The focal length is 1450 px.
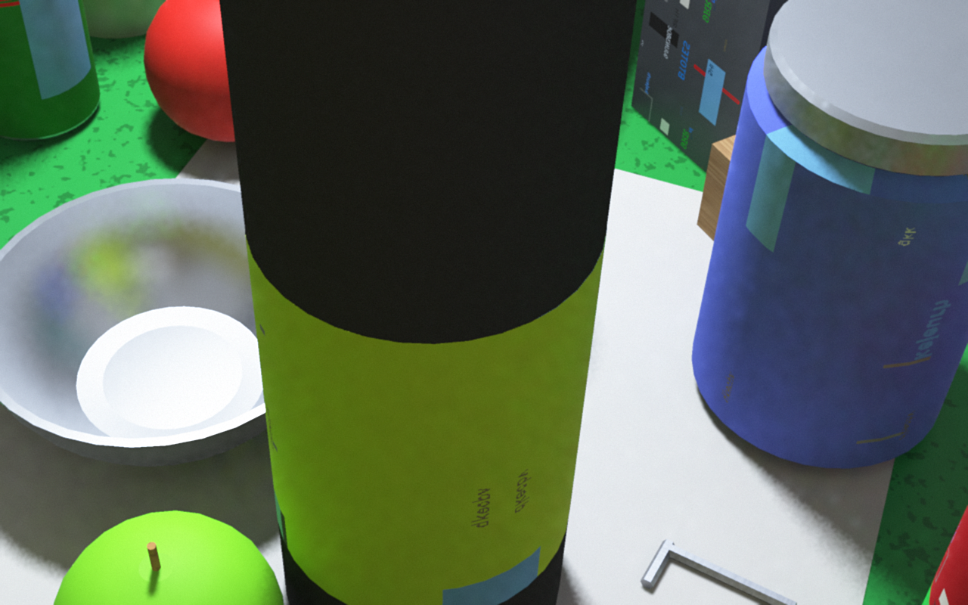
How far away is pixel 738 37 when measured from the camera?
0.552 metres

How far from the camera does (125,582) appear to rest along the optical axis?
38.8 centimetres

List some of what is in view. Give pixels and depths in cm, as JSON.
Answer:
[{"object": "bowl", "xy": [134, 324], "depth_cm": 52.8}]

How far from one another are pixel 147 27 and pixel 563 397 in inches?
14.62

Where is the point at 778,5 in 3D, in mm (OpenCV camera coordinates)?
(108, -109, 533)

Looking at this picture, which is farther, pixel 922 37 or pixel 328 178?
pixel 922 37

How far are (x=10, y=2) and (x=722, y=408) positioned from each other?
1.006ft

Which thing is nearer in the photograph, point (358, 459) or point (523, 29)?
point (523, 29)

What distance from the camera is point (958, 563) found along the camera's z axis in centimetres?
39.1

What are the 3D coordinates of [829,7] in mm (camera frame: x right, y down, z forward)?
(104, -88, 434)

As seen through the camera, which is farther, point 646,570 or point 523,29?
point 646,570

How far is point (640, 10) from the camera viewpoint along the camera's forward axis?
2.250 feet

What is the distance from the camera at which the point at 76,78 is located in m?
0.592

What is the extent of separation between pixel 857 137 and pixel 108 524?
0.264 m

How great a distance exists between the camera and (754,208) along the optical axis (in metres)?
0.441

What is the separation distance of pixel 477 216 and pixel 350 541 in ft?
0.406

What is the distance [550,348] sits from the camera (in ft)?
1.120

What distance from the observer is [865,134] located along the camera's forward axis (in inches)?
15.67
